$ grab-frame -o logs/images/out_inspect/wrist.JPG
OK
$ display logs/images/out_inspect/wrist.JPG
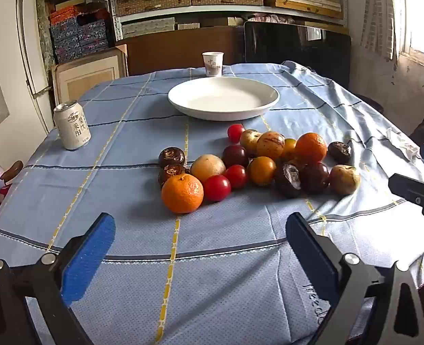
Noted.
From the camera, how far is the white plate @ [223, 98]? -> ~19.9 in
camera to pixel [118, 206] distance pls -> ~9.8 in
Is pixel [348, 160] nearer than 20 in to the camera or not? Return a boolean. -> true
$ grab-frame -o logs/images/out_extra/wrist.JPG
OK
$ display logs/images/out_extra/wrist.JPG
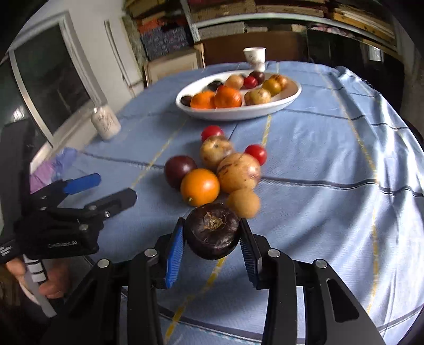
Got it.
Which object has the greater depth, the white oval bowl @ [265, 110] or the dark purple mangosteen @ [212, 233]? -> the white oval bowl
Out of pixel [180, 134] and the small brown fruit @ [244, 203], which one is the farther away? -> pixel [180, 134]
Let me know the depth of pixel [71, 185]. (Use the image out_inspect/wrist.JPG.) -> ~11.0 in
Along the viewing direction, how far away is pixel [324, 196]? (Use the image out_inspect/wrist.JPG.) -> ~9.7 in
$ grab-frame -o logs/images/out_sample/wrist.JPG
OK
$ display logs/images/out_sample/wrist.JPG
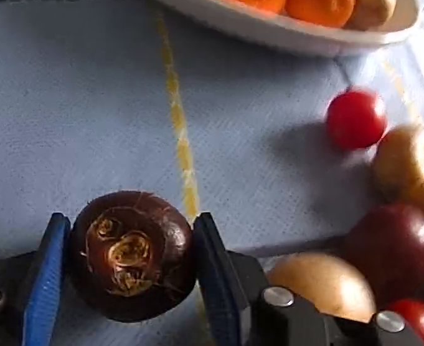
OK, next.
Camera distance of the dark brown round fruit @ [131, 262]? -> ~4.0 in
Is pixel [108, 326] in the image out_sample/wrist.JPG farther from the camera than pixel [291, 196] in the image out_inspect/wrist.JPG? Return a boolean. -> false
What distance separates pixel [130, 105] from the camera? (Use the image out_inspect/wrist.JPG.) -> ~20.3 in
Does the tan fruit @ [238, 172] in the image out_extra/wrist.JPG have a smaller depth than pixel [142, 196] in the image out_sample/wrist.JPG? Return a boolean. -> false
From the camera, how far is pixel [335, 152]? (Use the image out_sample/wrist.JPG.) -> ~7.4 in
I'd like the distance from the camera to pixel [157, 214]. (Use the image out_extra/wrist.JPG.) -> ~6.9 in
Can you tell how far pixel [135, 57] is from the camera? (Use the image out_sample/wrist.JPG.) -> ~7.4 in
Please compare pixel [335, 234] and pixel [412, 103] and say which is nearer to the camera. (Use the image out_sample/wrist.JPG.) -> pixel [335, 234]
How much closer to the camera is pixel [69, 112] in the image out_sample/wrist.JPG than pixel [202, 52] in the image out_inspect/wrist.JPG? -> 46.2 in
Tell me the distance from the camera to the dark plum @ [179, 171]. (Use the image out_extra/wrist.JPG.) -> ~6.9 in
